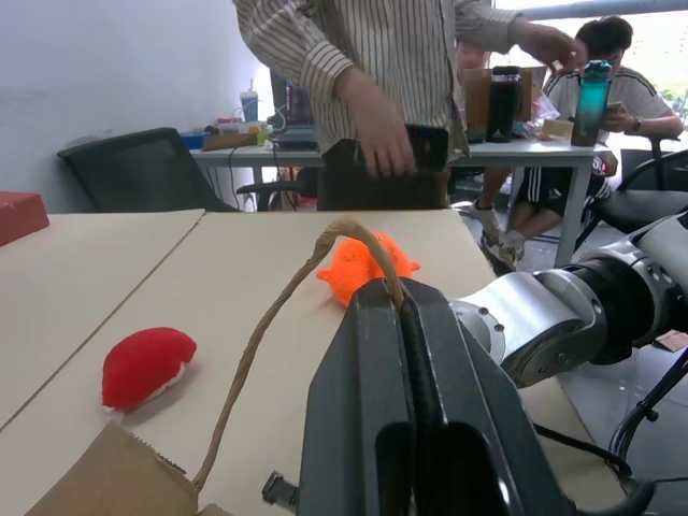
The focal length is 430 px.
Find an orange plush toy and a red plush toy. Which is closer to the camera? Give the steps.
Orange plush toy: at (355, 268), depth ~ 44.2 cm
Red plush toy: at (144, 364), depth ~ 32.8 cm
Comparison: 32.8 < 44.2
Closer: red plush toy
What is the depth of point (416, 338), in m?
0.07
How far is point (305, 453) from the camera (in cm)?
6.1
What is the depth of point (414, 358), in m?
0.07
